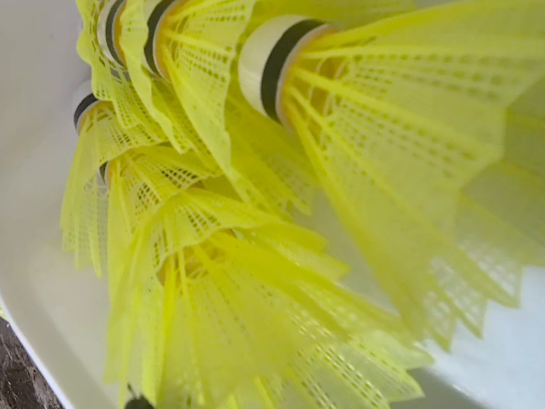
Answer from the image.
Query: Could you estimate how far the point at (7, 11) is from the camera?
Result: around 0.146 m
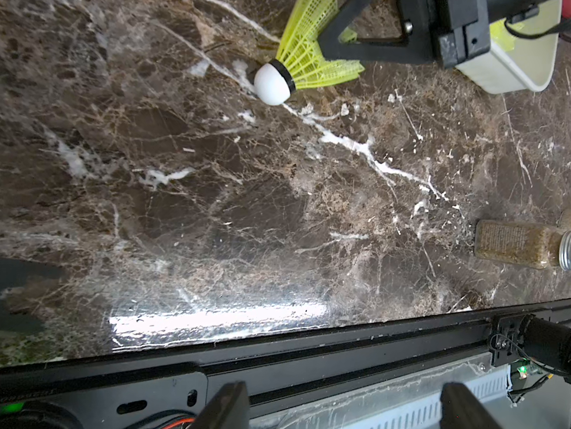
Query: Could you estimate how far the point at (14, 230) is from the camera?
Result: around 0.198 m
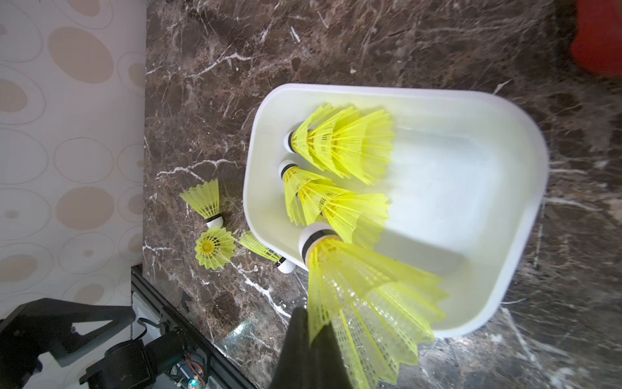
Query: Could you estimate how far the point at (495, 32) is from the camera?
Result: around 0.180 m
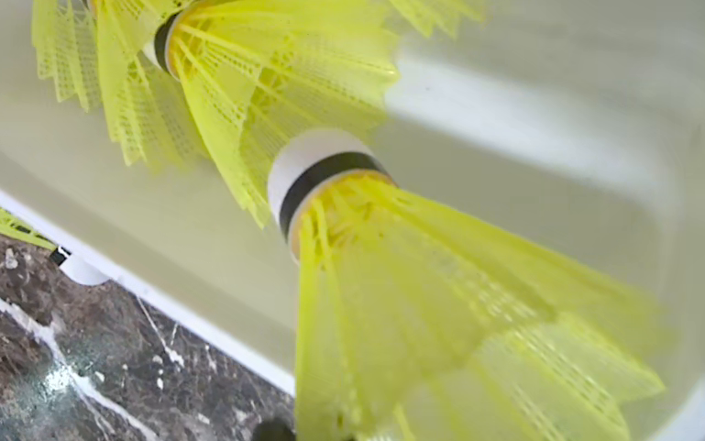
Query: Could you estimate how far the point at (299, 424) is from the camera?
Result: around 0.095 m
